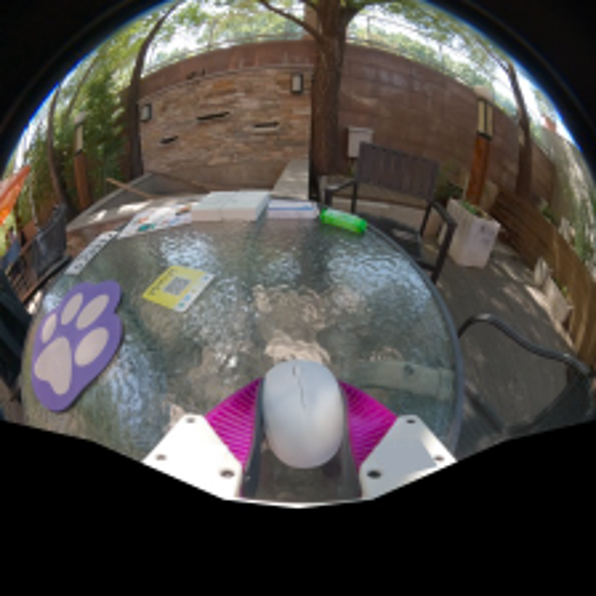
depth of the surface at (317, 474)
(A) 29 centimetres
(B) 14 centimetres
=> B
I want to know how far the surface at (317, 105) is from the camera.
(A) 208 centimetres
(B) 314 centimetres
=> A
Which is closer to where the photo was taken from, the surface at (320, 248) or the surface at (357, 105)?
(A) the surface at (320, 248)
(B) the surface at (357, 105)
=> A
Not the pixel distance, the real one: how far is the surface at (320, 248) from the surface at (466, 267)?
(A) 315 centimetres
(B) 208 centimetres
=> B
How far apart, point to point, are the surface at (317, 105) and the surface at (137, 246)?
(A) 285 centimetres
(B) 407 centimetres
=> A
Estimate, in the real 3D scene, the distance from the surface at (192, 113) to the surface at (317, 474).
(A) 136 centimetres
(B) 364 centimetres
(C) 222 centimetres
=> B
